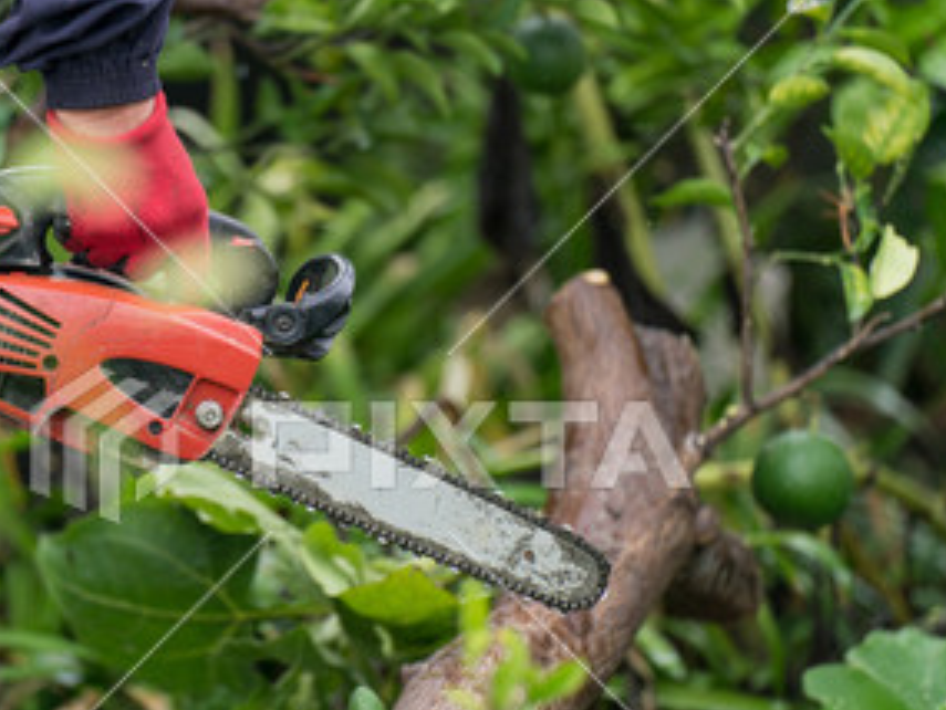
Q1. how about the tree trunk at pixel column 605, row 519, is it farther than 80 centimetres from the camera
A1. yes

Q2. how about the chainsaw chain at pixel column 399, row 535, is it farther than 100 centimetres from the camera
A2. yes

Q3. how about the red glove at pixel column 134, row 200, is it farther than 220 centimetres from the camera
A3. no

Q4. how about the chainsaw at pixel column 200, row 383, is it farther than 60 centimetres from the camera
A4. yes

Q5. how about the green citrus fruit at pixel column 801, row 479, is it farther than 100 centimetres from the camera
A5. yes

Q6. how about the surface at column 71, row 559, is it farther than 80 centimetres from the camera
A6. yes

